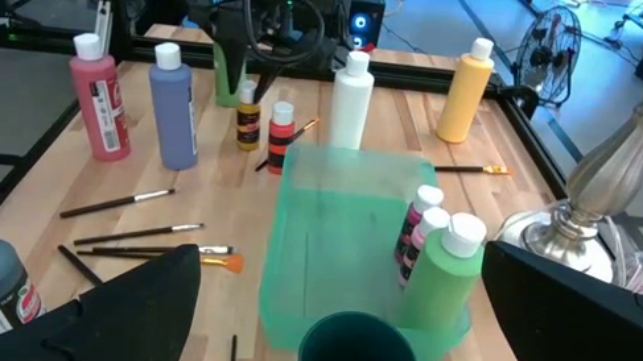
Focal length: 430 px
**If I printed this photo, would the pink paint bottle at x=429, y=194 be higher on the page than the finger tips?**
yes

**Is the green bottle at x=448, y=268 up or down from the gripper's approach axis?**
down

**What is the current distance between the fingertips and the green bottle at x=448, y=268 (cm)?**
roughly 23.3 centimeters

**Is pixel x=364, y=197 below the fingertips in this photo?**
no

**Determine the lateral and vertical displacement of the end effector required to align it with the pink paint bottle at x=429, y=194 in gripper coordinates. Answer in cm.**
right 10.8 centimeters, down 9.8 centimeters

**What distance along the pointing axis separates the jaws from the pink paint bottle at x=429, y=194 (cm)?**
roughly 30.8 centimeters

